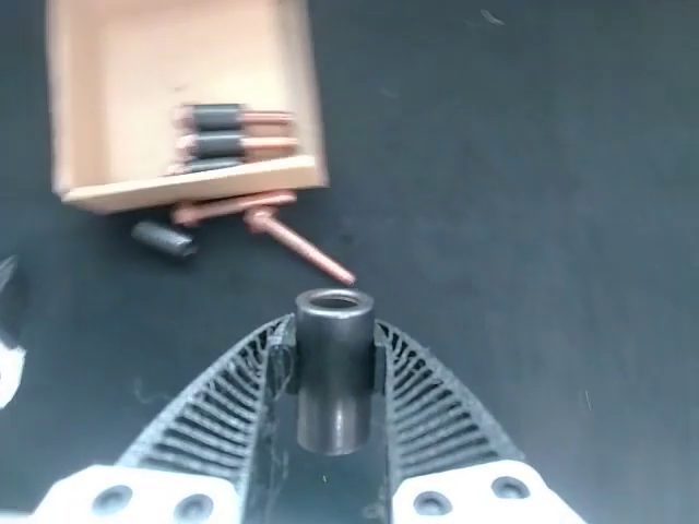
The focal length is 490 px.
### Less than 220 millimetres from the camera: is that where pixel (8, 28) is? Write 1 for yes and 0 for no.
0

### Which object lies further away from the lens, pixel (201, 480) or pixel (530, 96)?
Pixel (530, 96)

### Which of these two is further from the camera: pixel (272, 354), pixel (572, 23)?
Pixel (572, 23)

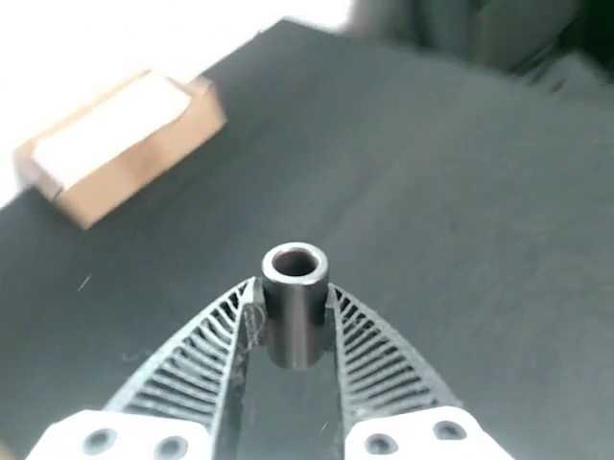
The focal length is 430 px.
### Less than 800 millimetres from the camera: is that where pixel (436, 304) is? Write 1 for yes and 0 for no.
1

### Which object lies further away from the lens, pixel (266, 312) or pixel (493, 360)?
Pixel (493, 360)

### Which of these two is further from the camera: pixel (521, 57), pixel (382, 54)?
Pixel (521, 57)

